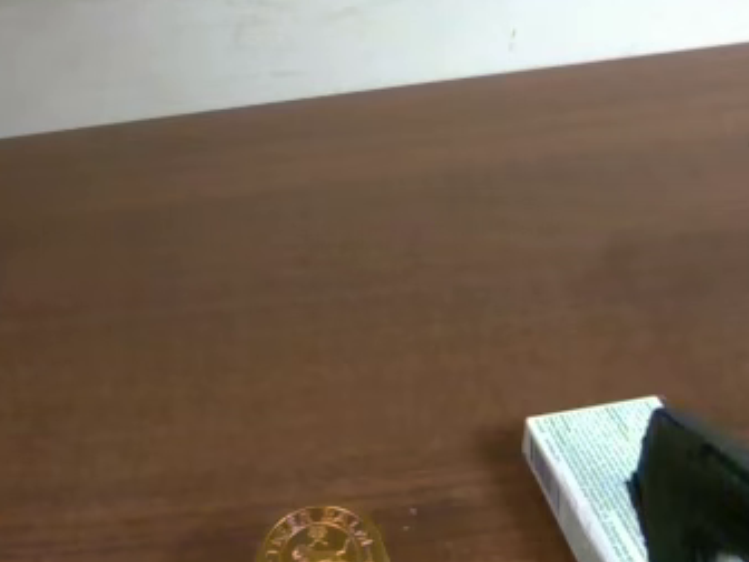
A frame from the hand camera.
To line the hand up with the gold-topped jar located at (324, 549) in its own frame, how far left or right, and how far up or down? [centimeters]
You'd move 0.9 cm right and 11.0 cm down.
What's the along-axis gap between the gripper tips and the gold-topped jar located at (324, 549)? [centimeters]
Around 7.0 cm to go.
